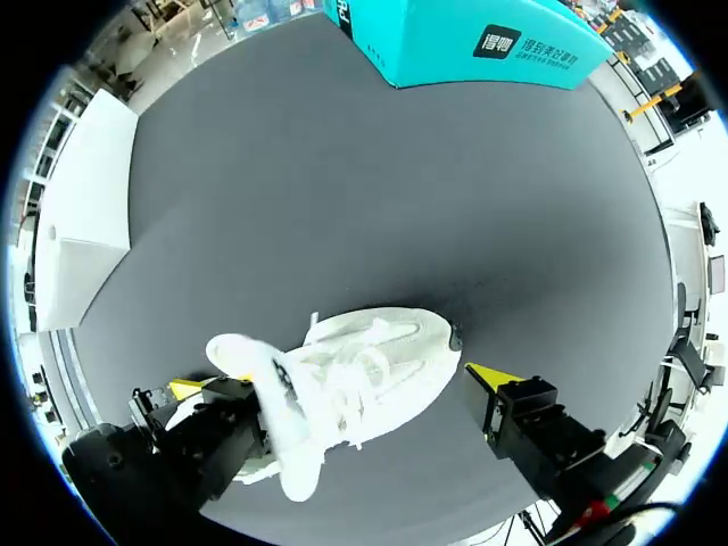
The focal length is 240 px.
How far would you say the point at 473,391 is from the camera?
9.5 centimetres

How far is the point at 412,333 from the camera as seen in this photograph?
0.524ft

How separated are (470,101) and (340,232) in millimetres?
227

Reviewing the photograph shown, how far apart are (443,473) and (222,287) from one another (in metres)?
0.33

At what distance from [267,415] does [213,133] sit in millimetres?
310

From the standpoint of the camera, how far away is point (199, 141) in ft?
0.65

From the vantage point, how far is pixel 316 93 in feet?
0.67

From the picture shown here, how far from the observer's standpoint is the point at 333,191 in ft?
0.68

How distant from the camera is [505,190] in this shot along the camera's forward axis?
21.7 cm

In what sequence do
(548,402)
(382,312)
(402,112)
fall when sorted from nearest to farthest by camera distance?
(548,402)
(382,312)
(402,112)

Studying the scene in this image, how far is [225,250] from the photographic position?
0.20m

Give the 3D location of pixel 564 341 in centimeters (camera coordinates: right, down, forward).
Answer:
(22.3, 7.5, 22.1)

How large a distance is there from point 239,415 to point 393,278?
0.17 m

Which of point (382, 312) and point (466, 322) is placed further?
point (466, 322)

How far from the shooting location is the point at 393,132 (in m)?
0.21

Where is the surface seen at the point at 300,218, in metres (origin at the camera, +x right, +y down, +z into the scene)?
(-0.073, -0.056, 0.205)

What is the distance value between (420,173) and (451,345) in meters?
0.16

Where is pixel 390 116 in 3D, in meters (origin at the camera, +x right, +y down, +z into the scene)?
(0.010, -0.173, 0.210)

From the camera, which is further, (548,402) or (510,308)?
(510,308)

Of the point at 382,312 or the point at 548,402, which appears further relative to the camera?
the point at 382,312

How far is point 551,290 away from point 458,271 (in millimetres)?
121

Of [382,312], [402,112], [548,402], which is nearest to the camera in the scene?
[548,402]

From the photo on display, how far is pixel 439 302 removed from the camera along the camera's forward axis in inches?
8.37
